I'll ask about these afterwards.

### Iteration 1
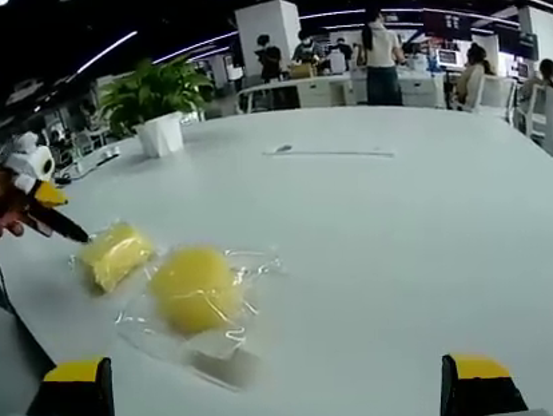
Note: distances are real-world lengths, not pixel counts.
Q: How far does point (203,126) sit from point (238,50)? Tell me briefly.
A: Approximately 476.3cm.
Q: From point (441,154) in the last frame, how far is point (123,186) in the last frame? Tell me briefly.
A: 78.1cm or so.
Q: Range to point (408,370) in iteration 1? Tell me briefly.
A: Point (408,370) in iteration 1 sits about 15.3cm away.

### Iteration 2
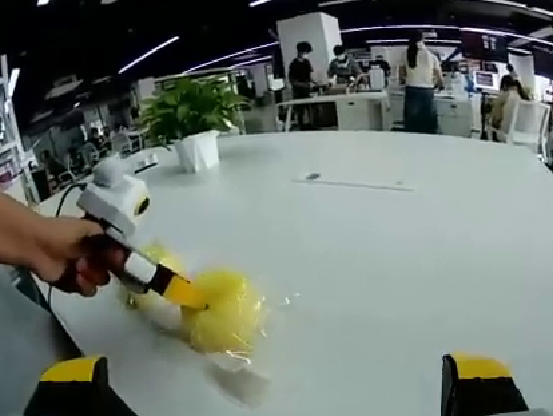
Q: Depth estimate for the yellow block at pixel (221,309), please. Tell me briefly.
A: The yellow block at pixel (221,309) sits about 26.3cm away.

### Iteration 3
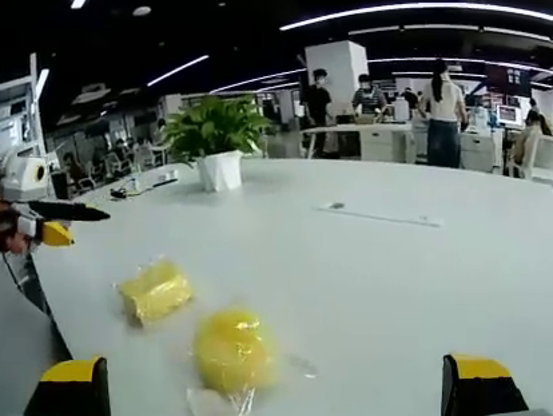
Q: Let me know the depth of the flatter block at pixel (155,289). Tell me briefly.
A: I'd estimate 33.4cm.
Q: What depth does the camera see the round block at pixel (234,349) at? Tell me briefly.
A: Its depth is about 22.3cm.
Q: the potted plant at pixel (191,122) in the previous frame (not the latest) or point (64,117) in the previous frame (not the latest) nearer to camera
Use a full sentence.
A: Pretty sure it's the potted plant at pixel (191,122) in the previous frame (not the latest).
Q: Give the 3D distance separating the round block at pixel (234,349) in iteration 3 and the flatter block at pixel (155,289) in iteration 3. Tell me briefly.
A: Approximately 16.6cm.
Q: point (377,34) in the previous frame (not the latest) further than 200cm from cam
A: Yes
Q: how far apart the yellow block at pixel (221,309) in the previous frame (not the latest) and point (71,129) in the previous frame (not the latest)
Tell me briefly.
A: roughly 604.3cm
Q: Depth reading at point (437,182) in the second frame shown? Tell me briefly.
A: Approximately 58.8cm.
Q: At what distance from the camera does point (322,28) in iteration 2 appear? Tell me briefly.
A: Close to 438.1cm.
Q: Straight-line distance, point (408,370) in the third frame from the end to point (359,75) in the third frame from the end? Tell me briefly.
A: They're about 335.0cm apart.
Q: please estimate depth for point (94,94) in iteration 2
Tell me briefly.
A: Maybe 460.1cm.
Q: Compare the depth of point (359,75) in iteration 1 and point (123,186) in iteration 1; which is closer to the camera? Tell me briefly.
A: point (123,186) in iteration 1
